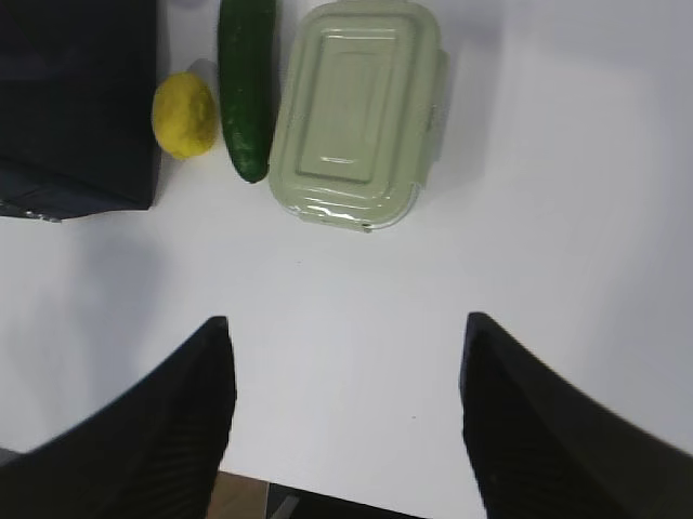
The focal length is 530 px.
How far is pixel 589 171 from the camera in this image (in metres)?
0.34

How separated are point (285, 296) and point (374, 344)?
0.08m

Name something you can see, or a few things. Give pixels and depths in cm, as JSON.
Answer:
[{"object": "cucumber", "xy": [246, 80], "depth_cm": 39.4}, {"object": "lunch box", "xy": [357, 107], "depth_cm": 33.2}, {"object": "lemon", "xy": [186, 114], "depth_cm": 41.1}]

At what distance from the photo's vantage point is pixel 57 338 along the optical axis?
0.49 meters

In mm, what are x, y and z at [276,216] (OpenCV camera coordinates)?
(-57, -18, 417)

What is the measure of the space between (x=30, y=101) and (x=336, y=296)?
9.61 inches

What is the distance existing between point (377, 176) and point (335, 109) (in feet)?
0.18

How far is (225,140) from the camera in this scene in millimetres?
405

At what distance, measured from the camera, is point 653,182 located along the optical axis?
322 mm

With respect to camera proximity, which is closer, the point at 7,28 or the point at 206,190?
the point at 7,28

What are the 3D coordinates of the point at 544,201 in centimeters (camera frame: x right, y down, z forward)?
(12.6, -2.5, 34.4)

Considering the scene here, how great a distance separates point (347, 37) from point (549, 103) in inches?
5.45

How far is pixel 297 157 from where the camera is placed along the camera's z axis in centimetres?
34.4

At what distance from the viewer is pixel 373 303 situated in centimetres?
38.0

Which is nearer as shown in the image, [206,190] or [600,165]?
[600,165]

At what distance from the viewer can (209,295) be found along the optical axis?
0.43 m

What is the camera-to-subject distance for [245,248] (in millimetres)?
425
